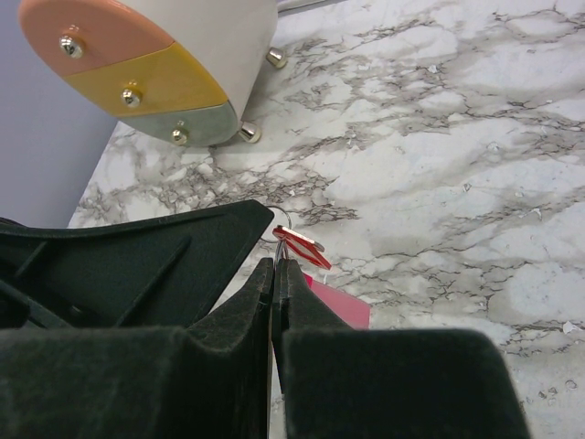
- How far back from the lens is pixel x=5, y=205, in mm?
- 603 mm.
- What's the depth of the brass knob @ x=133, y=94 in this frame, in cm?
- 40.3 cm.
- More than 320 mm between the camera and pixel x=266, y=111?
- Yes.
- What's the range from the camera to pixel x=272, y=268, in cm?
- 13.0 cm.
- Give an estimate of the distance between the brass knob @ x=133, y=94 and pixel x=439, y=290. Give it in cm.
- 37.7 cm.
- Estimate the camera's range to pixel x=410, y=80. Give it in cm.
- 40.0 cm.
